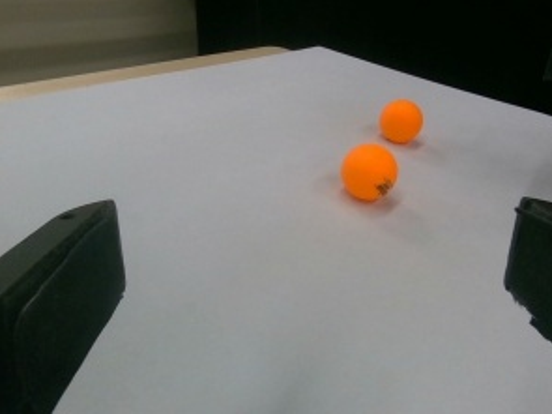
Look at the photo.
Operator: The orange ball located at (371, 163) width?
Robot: 1.5 inches
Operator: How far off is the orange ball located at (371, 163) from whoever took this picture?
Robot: 10.9 inches
